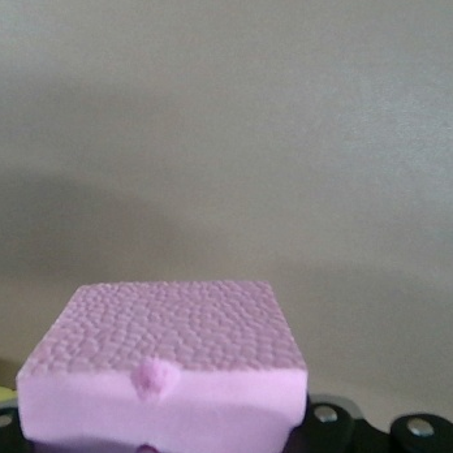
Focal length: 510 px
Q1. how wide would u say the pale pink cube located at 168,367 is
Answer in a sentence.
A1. The breadth of the pale pink cube located at 168,367 is about 2.4 in.

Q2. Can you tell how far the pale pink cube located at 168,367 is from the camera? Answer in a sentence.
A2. Seen from the camera, the pale pink cube located at 168,367 lies at a depth of 4.2 in.

